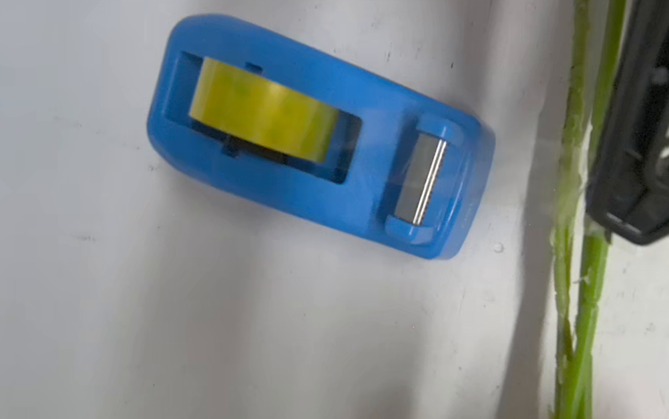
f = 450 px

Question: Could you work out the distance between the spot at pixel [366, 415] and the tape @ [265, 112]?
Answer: Going straight from the spot at pixel [366, 415] to the tape @ [265, 112] covers 122 mm.

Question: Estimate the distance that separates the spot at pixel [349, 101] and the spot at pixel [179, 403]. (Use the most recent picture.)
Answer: The Euclidean distance from the spot at pixel [349, 101] to the spot at pixel [179, 403] measures 166 mm.

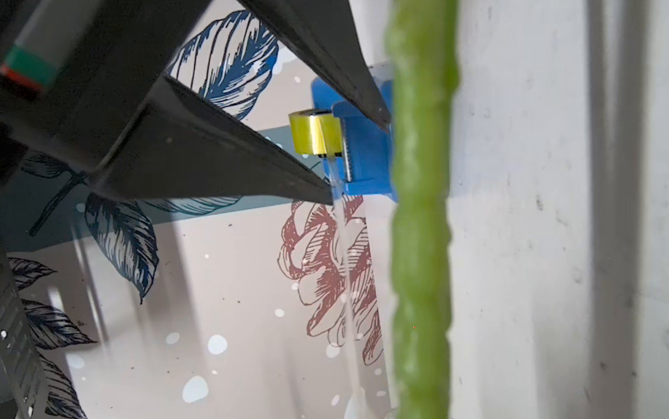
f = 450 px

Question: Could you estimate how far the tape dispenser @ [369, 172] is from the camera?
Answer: The image puts the tape dispenser @ [369, 172] at a depth of 191 mm.

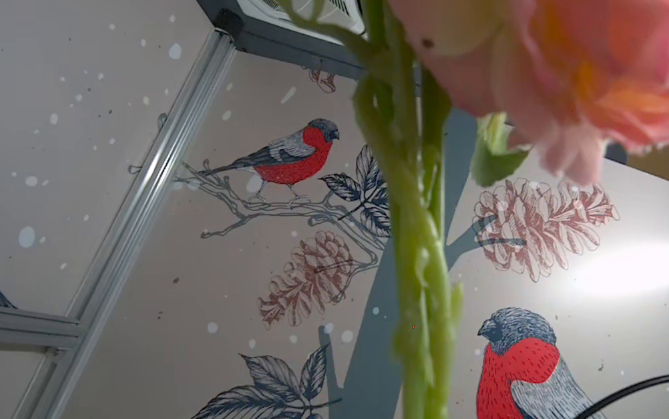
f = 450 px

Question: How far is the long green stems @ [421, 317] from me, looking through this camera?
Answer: The long green stems @ [421, 317] appear at a camera distance of 73 mm.

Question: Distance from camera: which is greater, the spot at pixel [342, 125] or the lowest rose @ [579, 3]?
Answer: Of the pair the spot at pixel [342, 125] and the lowest rose @ [579, 3], the one farther out is the spot at pixel [342, 125].

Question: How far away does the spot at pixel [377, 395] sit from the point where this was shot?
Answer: Looking through the camera, the spot at pixel [377, 395] is about 666 mm away.

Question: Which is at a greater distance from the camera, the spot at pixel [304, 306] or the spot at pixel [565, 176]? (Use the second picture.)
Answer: For the spot at pixel [304, 306] versus the spot at pixel [565, 176], the deeper object is the spot at pixel [304, 306].

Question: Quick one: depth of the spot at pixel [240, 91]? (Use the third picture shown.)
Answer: From where the picture was taken, the spot at pixel [240, 91] is about 889 mm away.

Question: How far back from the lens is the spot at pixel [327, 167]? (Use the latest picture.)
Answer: The spot at pixel [327, 167] lies at roughly 796 mm from the camera.

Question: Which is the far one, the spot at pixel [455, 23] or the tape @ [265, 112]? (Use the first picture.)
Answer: Of the spot at pixel [455, 23] and the tape @ [265, 112], the one with the larger depth is the spot at pixel [455, 23].

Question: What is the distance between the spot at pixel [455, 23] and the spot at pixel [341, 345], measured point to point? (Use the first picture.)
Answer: The direct distance between the spot at pixel [455, 23] and the spot at pixel [341, 345] works out to 132 mm.

